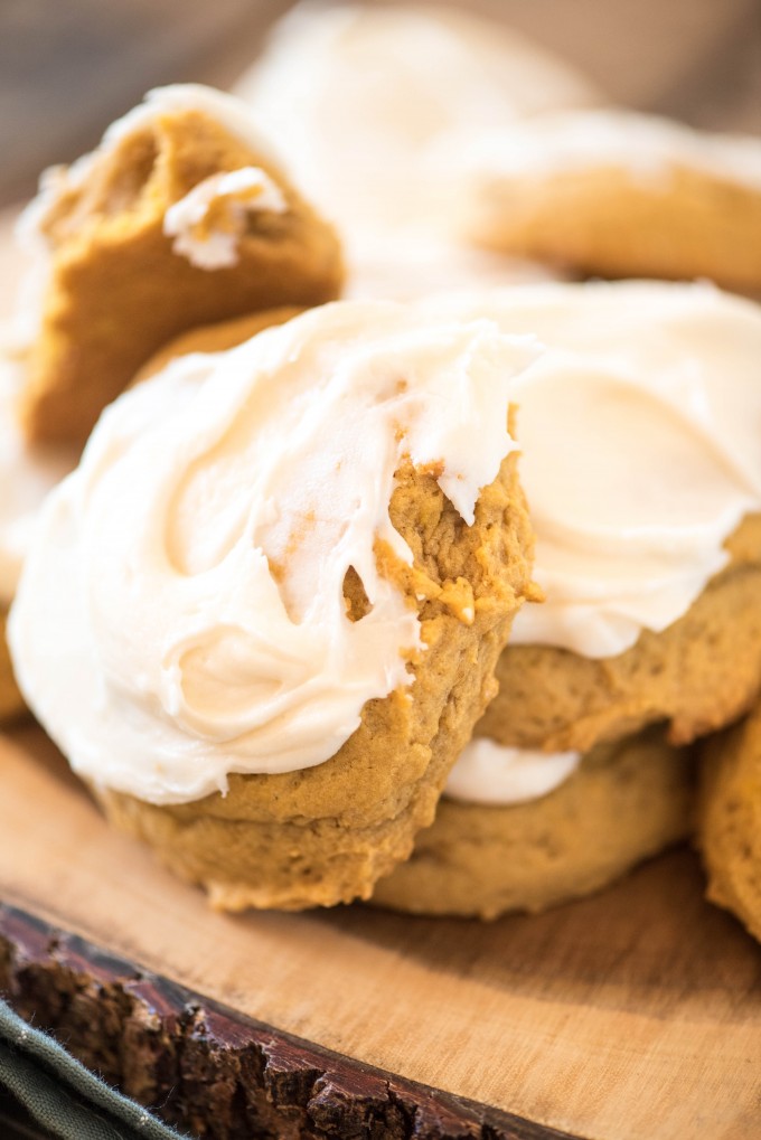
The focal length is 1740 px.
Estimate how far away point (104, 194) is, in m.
0.207
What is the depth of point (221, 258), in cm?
20.1
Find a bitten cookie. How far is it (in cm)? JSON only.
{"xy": [284, 599], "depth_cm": 17.5}
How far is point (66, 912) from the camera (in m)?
0.204
